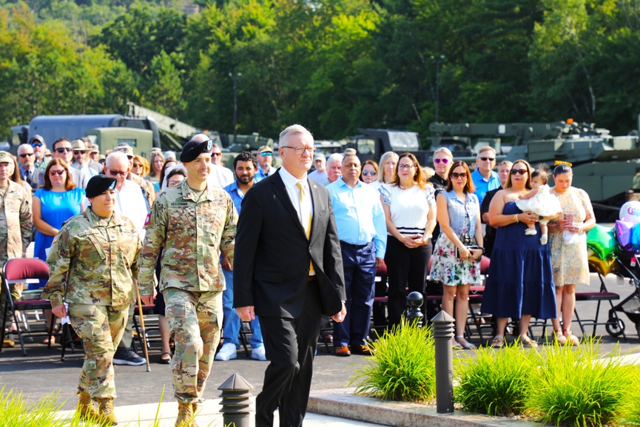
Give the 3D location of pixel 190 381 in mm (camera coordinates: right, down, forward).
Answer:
(-843, 1093, 6895)

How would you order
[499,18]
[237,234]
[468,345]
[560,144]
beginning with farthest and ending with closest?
[499,18], [560,144], [468,345], [237,234]

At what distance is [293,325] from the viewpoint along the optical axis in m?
6.20

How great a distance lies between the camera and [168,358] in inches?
413

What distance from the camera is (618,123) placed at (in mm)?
57333

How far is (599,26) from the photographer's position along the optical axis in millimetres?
59522

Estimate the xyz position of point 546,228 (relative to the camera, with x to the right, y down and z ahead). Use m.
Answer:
(2.39, 0.16, 11.22)

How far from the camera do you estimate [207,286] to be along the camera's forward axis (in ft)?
23.2

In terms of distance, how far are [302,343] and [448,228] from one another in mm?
5241

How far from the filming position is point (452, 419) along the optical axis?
7.29 m

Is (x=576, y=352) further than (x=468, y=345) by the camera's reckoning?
No

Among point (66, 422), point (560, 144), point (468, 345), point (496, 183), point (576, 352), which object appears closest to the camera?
point (66, 422)

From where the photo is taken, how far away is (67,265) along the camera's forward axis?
24.9 ft

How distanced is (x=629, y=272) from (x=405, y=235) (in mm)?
2630

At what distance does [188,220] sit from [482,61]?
216ft

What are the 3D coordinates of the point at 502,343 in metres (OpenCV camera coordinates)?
(1.89, 1.35, 11.06)

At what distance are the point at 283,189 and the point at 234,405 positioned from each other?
1.61m

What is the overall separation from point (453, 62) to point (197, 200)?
7188cm

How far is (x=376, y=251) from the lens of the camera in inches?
439

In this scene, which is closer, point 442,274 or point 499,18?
point 442,274

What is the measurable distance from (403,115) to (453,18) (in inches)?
301

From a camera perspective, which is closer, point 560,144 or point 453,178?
point 453,178

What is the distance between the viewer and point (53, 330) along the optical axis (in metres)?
11.7
